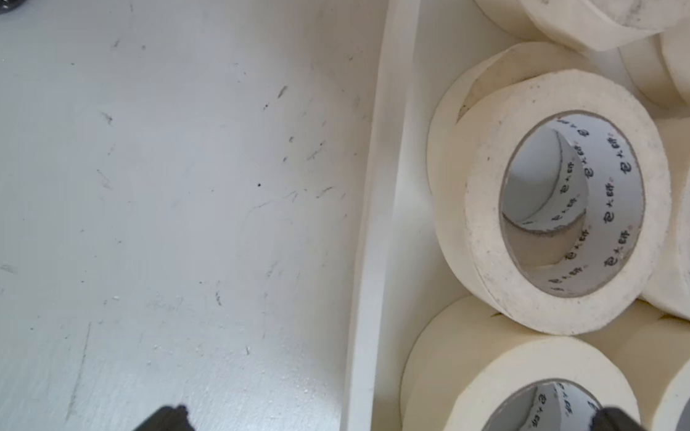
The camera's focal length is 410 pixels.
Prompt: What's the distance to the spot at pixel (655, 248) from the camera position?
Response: About 17.7 cm.

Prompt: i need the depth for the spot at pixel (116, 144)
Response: About 21.1 cm.

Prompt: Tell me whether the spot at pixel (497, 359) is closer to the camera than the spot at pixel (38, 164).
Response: Yes.

